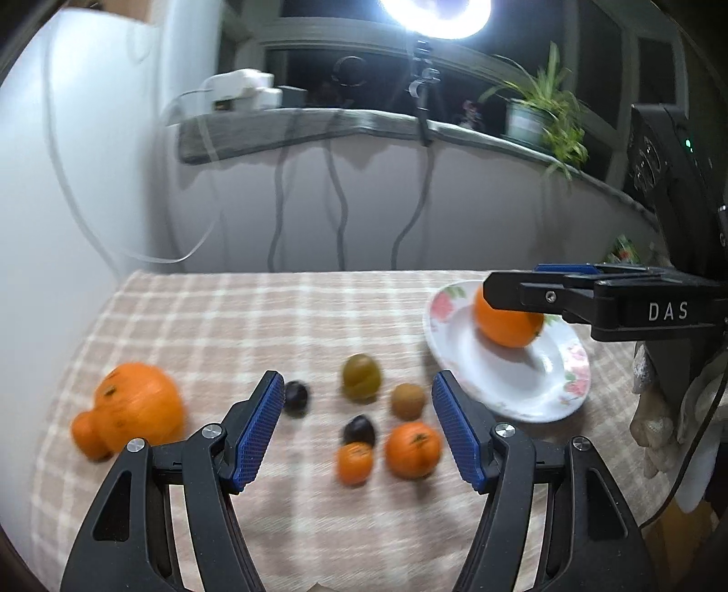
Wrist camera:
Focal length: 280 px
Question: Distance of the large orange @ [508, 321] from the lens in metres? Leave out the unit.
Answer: 0.224

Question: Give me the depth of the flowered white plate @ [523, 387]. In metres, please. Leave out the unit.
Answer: 0.213

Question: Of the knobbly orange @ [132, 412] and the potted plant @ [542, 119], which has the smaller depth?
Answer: knobbly orange

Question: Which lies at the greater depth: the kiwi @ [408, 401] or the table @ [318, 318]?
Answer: table

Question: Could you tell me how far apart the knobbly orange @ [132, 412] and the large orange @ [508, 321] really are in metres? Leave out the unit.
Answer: 0.293

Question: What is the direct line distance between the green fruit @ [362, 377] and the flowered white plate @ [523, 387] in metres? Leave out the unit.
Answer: 0.150

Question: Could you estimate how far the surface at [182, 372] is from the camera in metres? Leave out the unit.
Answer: 0.202

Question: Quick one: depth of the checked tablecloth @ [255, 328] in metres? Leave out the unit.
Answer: 0.253

